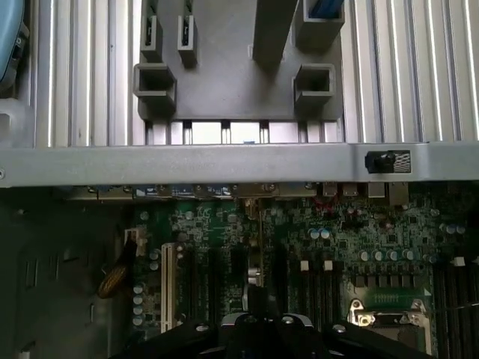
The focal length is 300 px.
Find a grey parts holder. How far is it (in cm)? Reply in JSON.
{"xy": [155, 82], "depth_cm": 28.2}
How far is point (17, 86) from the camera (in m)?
0.304
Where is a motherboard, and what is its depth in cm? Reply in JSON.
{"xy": [386, 263], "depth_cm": 26.7}
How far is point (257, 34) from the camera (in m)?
0.260
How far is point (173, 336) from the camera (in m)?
0.095
